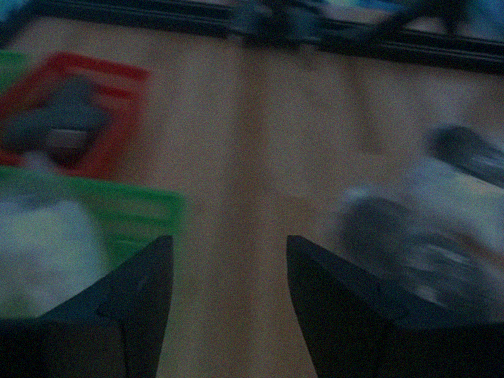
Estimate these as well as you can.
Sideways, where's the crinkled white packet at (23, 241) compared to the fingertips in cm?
Left: 11.1 cm
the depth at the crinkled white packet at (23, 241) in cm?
~18.9 cm
